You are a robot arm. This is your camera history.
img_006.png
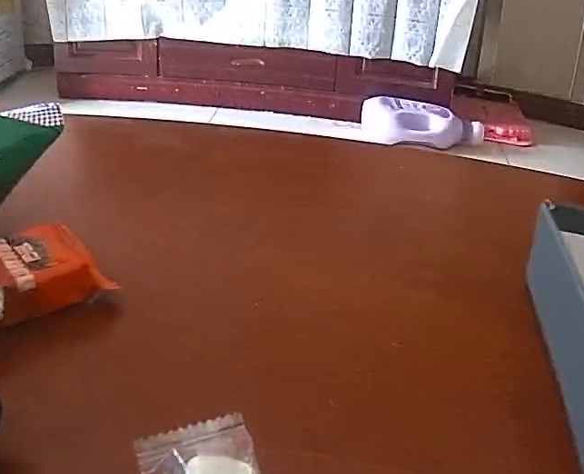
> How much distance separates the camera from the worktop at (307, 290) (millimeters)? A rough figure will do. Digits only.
302
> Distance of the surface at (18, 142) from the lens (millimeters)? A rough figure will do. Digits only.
290
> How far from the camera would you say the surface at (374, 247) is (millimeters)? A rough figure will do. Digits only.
339
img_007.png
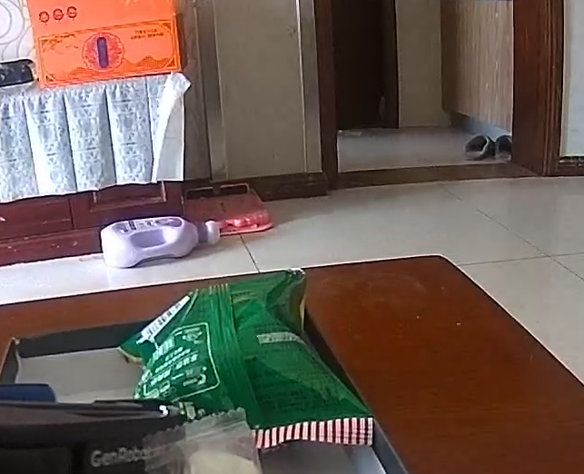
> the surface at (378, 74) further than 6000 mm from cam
No.
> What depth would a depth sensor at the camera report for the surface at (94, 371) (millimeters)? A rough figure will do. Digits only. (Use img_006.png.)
242
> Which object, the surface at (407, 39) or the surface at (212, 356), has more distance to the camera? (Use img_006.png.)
surface at (407, 39)
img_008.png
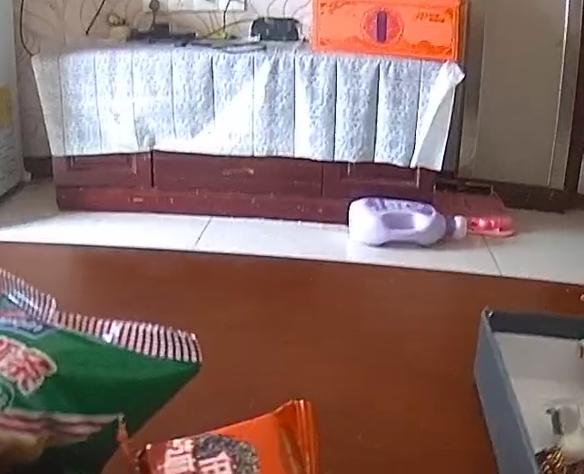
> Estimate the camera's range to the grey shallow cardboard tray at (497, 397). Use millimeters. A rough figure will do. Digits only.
319
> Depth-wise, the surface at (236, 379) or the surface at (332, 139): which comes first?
surface at (236, 379)
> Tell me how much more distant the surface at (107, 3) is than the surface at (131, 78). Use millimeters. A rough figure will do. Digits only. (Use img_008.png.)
335
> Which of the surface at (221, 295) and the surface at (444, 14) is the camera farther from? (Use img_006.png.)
surface at (444, 14)
